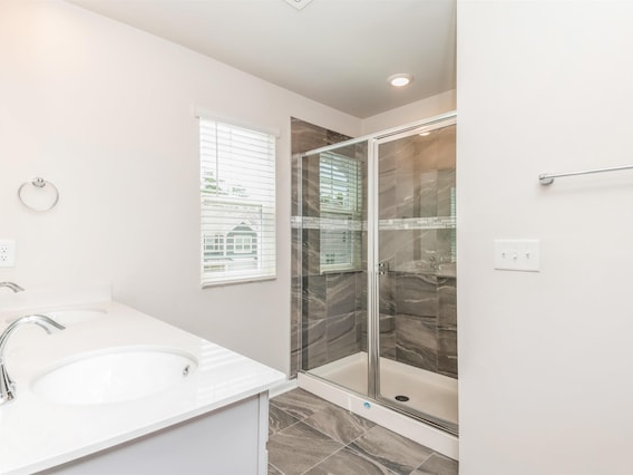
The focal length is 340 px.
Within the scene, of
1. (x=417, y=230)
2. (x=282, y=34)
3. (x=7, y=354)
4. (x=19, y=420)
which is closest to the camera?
(x=19, y=420)

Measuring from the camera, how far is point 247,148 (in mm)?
2477

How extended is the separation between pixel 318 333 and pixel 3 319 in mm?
1959

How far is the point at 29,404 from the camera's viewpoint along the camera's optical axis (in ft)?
2.45

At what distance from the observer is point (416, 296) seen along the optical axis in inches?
110

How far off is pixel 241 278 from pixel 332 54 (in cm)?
161

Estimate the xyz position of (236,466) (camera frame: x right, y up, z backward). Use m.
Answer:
(-0.19, -0.55, -0.83)

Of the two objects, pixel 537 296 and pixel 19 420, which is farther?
pixel 537 296

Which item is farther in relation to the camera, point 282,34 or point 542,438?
point 282,34

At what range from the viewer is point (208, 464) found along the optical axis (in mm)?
789

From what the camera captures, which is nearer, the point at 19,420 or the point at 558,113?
the point at 19,420

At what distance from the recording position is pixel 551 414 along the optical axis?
1278 mm

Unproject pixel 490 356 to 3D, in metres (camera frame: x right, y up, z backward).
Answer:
(0.75, -0.51, -1.43)

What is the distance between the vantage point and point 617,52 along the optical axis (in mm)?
1124

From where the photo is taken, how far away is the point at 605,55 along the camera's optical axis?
1148mm

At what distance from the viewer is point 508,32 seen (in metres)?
1.37

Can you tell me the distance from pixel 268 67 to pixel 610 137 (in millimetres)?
1993

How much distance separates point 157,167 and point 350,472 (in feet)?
6.44

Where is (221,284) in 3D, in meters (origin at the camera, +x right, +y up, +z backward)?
(-0.63, -0.32, -2.35)

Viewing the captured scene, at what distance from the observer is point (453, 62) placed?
7.38 feet

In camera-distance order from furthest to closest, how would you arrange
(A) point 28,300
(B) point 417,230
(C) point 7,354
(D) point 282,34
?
(B) point 417,230 > (D) point 282,34 > (A) point 28,300 > (C) point 7,354

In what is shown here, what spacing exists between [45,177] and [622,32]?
245 centimetres

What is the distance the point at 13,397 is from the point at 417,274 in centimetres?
246
